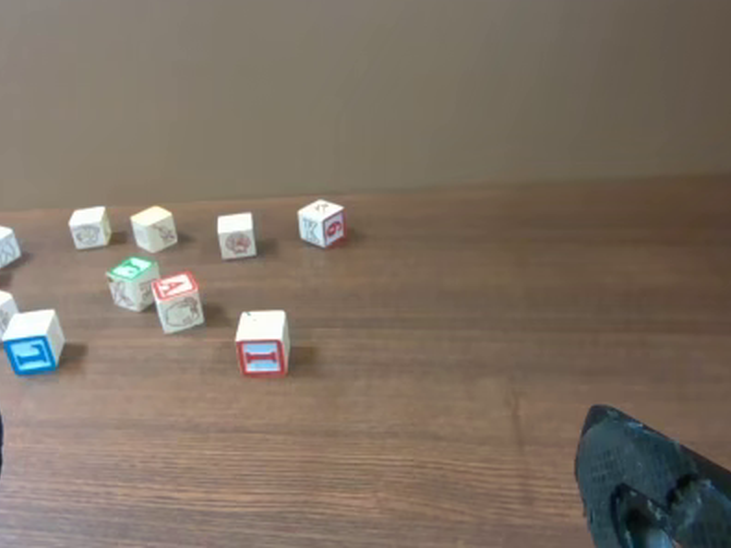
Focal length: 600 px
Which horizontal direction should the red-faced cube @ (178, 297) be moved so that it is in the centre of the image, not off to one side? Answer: right
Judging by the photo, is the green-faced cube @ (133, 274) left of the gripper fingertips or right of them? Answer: left
